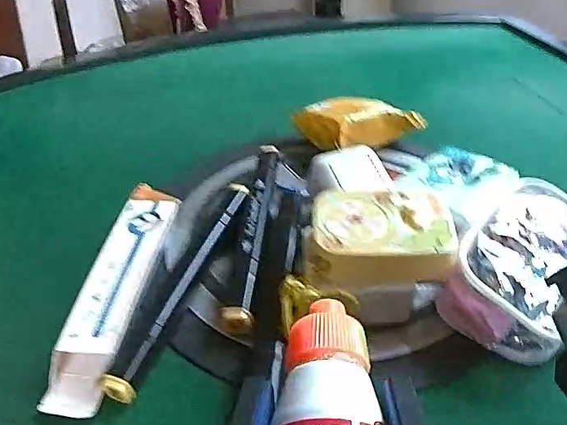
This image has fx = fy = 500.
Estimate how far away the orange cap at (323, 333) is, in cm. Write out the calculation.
Physical size ≈ 1.8 cm
Edges: (289, 333), (365, 335)
Size in the image = √((365 − 289)² + (335 − 333)²) = 76 px
Depth = focal length × physical size / size in the image = 500 × 1.8 / 76 = 11.8 cm
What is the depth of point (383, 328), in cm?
22.5
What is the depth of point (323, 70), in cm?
48.0
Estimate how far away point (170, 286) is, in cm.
23.1
